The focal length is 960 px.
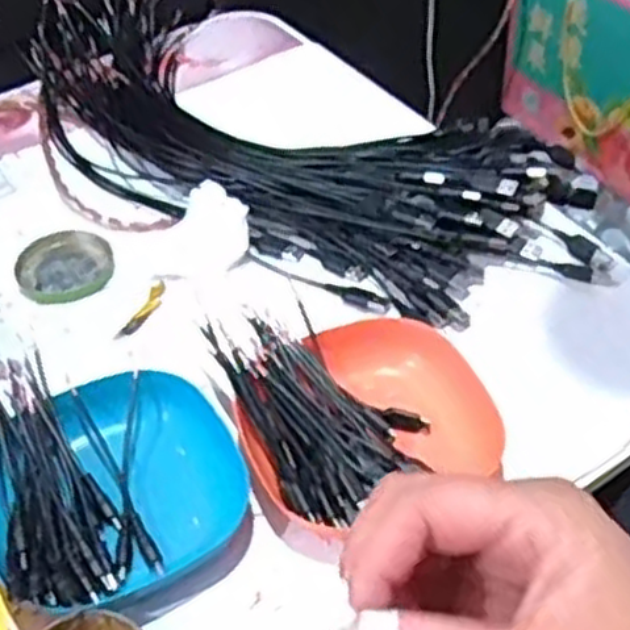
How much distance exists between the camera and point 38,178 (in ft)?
2.461

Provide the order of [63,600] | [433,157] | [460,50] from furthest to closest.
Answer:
[460,50]
[433,157]
[63,600]

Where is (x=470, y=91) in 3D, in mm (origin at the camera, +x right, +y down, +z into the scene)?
(200, -288, 1240)

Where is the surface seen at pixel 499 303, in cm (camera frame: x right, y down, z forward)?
(12.3, -0.8, 63.7)

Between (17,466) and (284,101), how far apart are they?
1.418ft

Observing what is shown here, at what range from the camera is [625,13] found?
1023 millimetres

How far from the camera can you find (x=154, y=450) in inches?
21.64

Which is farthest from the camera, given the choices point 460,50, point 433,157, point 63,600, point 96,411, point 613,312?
point 460,50

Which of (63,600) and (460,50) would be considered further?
(460,50)

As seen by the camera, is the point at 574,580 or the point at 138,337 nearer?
the point at 574,580

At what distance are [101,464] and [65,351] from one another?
0.113 m

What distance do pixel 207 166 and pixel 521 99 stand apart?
617 millimetres

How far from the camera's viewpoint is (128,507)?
1.730 ft

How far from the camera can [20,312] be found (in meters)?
0.652

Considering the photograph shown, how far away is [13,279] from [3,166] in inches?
5.43

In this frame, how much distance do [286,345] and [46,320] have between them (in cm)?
18.4

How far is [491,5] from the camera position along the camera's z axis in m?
1.113

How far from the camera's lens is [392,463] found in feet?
1.713

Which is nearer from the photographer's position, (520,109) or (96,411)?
(96,411)

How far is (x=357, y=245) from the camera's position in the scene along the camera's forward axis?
0.668 meters

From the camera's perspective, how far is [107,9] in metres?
0.847

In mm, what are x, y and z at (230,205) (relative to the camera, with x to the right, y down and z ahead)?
(-60, -77, 682)

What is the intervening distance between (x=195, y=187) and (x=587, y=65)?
600mm
